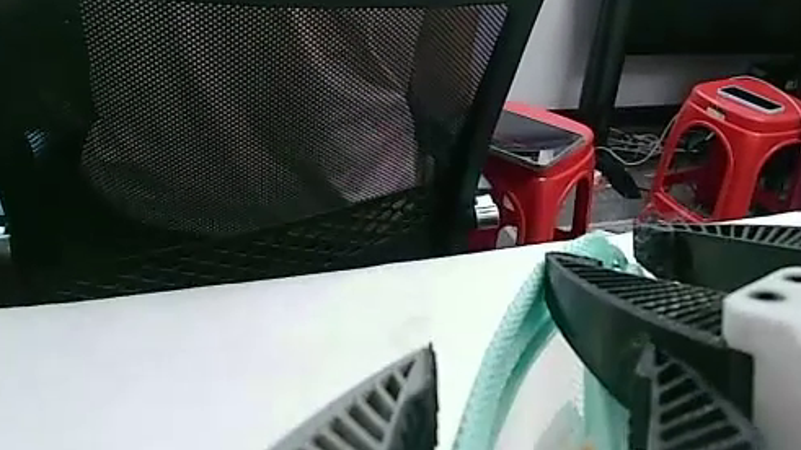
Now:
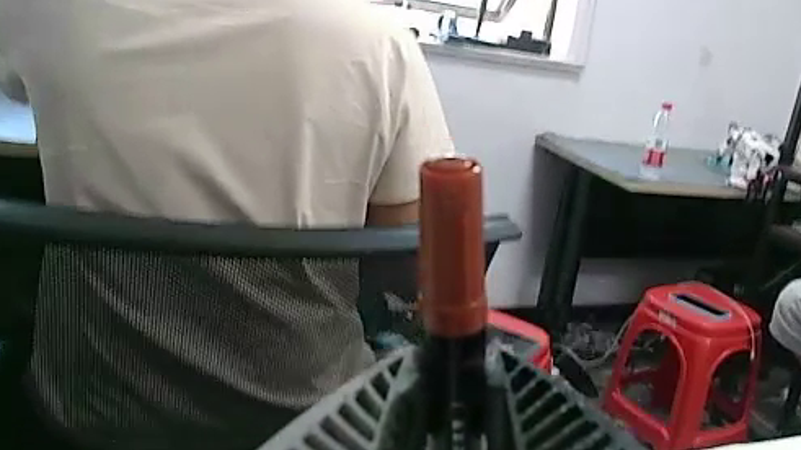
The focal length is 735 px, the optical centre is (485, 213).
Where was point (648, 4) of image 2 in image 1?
out of view
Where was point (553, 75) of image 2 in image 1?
out of view
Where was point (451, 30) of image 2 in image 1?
out of view
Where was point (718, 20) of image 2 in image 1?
out of view
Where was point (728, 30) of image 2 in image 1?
out of view
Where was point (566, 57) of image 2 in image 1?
out of view
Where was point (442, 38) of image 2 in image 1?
out of view
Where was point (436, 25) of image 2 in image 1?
out of view
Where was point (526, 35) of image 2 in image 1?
out of view
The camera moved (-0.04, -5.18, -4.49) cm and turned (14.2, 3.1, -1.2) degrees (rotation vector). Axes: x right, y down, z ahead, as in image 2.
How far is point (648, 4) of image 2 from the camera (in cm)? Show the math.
Match in image 1: out of view, so can't triangulate
Estimated depth: about 246.6 cm
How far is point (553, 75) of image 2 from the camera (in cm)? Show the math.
Match in image 1: out of view, so can't triangulate
Estimated depth: about 245.1 cm
